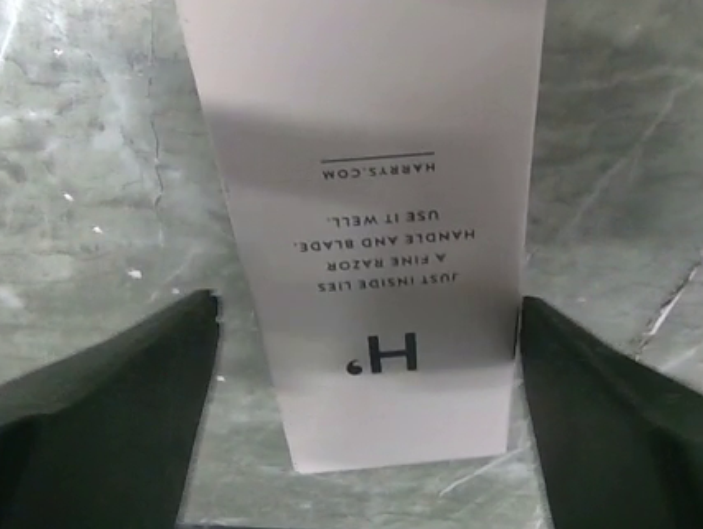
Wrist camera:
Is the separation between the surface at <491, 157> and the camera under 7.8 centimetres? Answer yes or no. No.
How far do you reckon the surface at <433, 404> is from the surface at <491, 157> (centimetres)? About 6.5 centimetres.
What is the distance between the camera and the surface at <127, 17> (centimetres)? About 12.9 centimetres.
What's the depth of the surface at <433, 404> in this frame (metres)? About 0.153 metres.
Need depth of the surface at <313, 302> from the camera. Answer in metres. About 0.133 metres.
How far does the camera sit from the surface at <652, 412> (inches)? About 3.1 inches.
